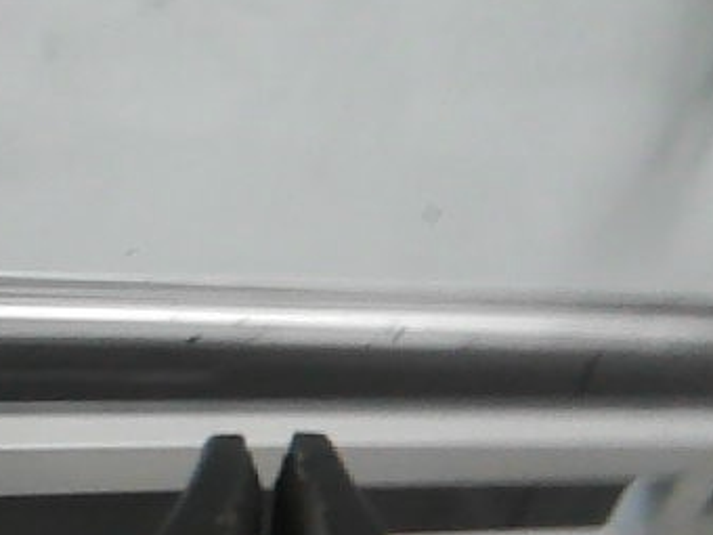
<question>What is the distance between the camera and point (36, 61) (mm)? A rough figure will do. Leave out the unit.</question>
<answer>235</answer>
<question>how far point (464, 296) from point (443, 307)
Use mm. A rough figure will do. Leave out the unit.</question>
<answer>7</answer>
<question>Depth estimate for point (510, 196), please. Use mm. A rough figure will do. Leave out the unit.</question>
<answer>304</answer>
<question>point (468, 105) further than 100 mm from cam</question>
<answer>yes</answer>
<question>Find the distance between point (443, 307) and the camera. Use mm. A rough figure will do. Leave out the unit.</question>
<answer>321</answer>
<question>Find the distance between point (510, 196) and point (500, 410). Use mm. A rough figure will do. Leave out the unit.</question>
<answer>95</answer>
